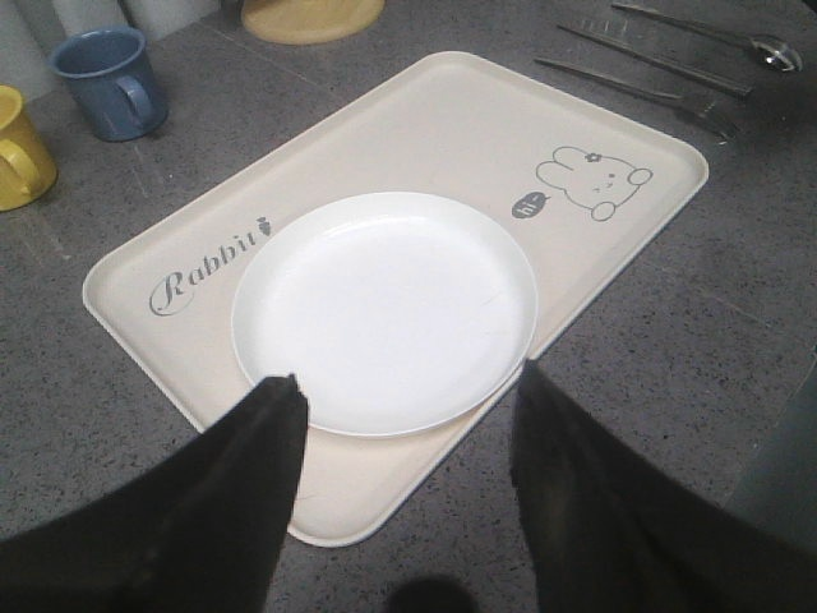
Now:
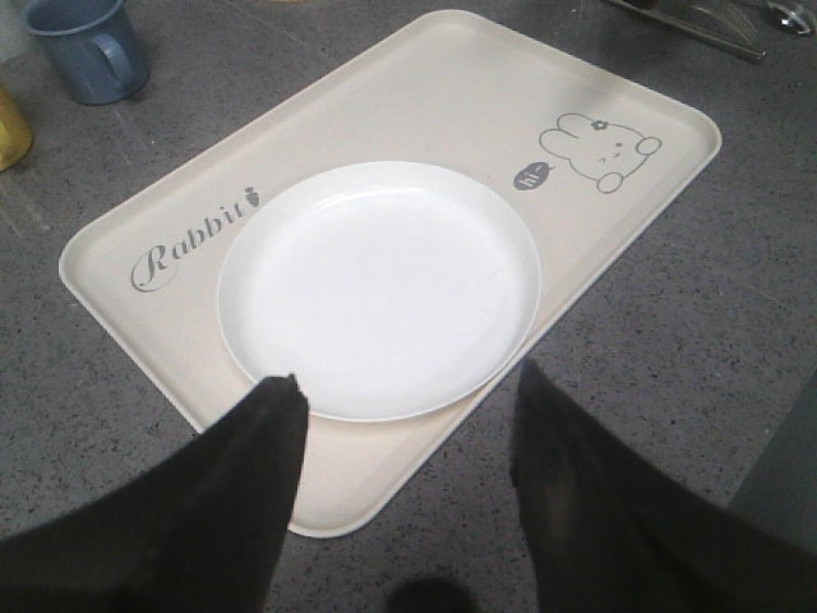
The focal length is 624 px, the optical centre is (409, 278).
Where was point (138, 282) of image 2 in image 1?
[156, 307]
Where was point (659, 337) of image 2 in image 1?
[651, 357]
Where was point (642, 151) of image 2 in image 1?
[634, 181]
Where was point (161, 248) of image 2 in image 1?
[178, 274]
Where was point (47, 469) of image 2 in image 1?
[69, 483]
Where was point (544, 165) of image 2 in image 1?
[541, 195]
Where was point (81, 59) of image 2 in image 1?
[104, 99]
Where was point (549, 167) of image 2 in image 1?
[545, 197]
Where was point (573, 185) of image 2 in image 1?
[569, 214]
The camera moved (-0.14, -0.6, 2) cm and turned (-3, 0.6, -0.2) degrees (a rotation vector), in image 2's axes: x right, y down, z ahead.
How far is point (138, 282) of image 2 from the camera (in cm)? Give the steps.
In image 1: (156, 307)
Lens distortion: small
Without the rotation = (156, 307) rotated by (3, -0.6, 0.2) degrees = (149, 273)
Parallax in x = 149 − 138 = 11 px
Pixels from centre = 149 − 409 = -260 px
Depth = (focal length × move right − pixels from centre × move ahead) / parallax = (624 × (-0.14) − (-260) × 2) / 11 = (-87.36 − (-520)) / 11 = 432.64 / 11 = 39.3 cm
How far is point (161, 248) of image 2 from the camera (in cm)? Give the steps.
In image 1: (178, 274)
Lens distortion: small
Without the rotation = (178, 274) rotated by (3, -0.6, 0.2) degrees = (170, 240)
Parallax in x = 170 − 161 = 9 px, too small to triangulate
Depth by eye ≈ 40.3 cm
